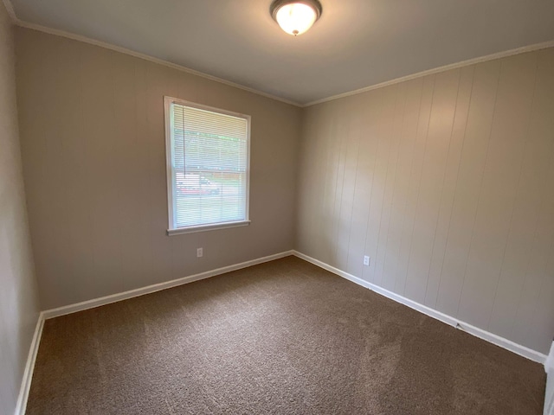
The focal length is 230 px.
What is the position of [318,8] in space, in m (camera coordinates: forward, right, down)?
(1.45, 0.26, -1.24)

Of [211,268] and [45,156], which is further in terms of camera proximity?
[211,268]

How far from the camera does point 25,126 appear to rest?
1807mm

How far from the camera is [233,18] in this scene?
162 centimetres

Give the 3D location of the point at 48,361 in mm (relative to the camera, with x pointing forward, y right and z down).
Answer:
(1615, -1578, 1069)

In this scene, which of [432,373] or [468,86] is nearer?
[432,373]

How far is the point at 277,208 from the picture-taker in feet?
11.7

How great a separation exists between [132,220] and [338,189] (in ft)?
8.05

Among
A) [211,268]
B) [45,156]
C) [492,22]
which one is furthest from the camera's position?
[211,268]

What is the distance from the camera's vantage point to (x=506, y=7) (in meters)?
1.38

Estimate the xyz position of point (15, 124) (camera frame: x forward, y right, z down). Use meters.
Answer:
(1.68, -1.89, -0.60)

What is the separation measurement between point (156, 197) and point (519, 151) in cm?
327

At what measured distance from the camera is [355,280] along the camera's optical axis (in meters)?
3.03

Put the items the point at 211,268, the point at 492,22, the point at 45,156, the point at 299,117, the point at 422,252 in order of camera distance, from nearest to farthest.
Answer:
the point at 492,22, the point at 45,156, the point at 422,252, the point at 211,268, the point at 299,117

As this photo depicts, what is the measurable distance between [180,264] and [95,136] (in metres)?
1.55

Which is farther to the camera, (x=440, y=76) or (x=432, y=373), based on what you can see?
(x=440, y=76)

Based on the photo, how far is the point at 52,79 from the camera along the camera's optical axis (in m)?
1.87

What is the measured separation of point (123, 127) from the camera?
2205 mm

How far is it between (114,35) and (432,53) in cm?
261

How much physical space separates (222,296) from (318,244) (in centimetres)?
162

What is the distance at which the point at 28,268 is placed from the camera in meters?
1.77

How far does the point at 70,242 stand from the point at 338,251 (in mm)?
2935

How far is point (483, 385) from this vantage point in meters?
1.58
